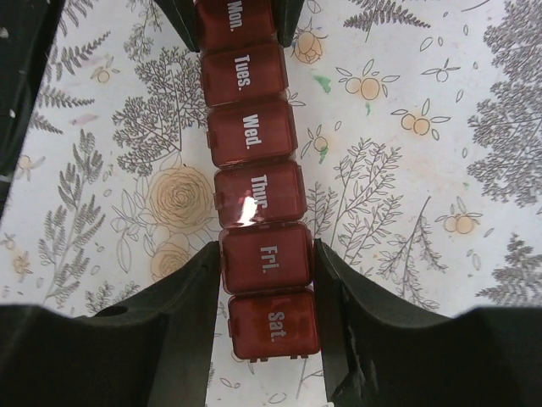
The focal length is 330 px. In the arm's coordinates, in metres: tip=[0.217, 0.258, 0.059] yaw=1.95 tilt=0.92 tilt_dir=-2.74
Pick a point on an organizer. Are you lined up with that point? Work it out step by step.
Organizer: at (250, 136)
Going straight down, the gripper lands at: (268, 250)
Gap right in the picture ≈ -0.008 m
Gap up in the picture ≈ 0.050 m
Picture right, in the arm's axes = (cos(yaw), sin(yaw)) = (cos(1.95), sin(1.95)) = (-0.370, 0.929)
Picture up, in the arm's axes = (-sin(yaw), cos(yaw)) = (-0.929, -0.370)
Move = gap right * picture right + gap up * picture up = -0.008 * (-0.370, 0.929) + 0.050 * (-0.929, -0.370) = (-0.043, -0.026) m
Goal = tip + move = (0.217, 0.258) + (-0.043, -0.026) = (0.174, 0.232) m
Distance to move = sqrt((-0.043)^2 + (-0.026)^2) = 0.050 m
Lined up (within 0.02 m)? 0.050 >= 0.02, so no
